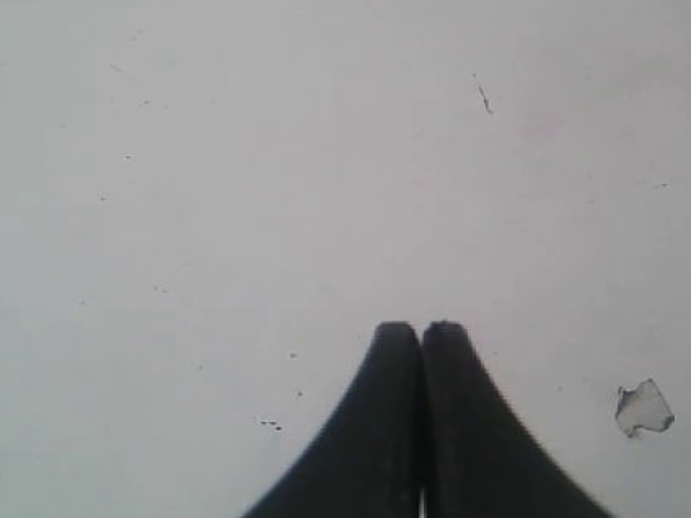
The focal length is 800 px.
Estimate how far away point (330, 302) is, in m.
0.352
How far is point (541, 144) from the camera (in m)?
0.421
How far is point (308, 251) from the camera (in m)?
0.378
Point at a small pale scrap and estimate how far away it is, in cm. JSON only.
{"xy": [644, 408], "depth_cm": 29.4}
